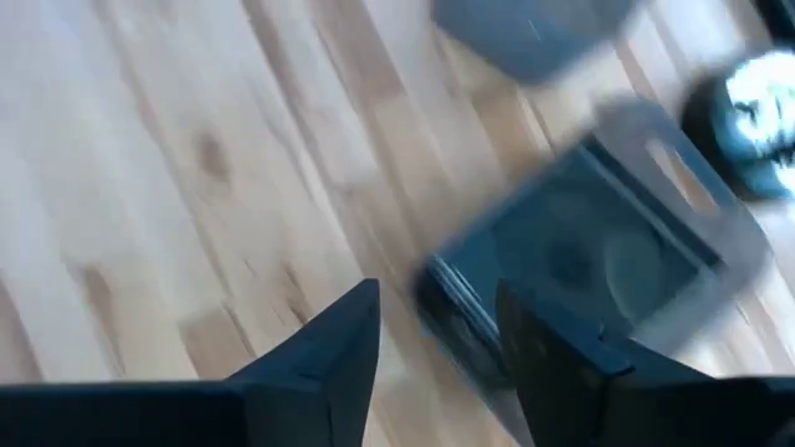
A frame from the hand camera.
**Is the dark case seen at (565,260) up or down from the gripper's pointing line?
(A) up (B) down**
(B)

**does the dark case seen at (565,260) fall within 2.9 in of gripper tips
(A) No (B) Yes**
(A)

